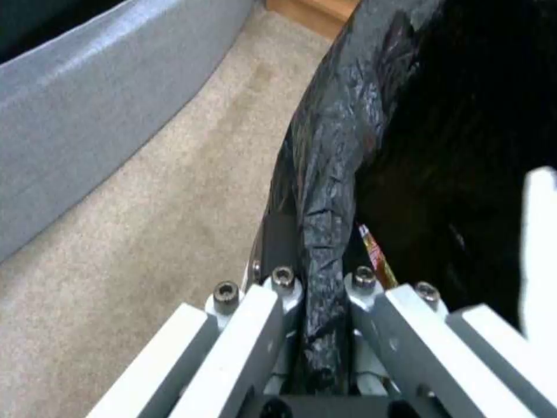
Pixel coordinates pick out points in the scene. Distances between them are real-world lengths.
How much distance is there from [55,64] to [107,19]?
9.1cm

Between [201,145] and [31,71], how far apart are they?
27.9cm

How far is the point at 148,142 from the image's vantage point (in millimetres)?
566

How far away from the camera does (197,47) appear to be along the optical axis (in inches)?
23.00

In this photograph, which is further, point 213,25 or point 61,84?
point 213,25

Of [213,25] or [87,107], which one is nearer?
[87,107]

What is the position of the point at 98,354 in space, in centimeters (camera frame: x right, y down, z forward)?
(-25.0, 15.2, 39.2)

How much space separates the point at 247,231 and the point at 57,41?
34.0 centimetres

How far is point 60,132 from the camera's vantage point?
1.324ft

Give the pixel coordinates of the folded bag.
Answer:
(331, 156)

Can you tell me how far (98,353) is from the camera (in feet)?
1.290

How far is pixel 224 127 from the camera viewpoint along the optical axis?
2.024 ft

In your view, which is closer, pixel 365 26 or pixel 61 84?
pixel 365 26

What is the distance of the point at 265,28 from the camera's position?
0.806 m

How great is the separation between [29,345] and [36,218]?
0.462 feet

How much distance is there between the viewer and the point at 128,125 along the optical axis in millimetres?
503

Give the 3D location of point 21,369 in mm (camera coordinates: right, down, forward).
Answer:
(-338, 159, 371)

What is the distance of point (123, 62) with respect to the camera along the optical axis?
1.449ft
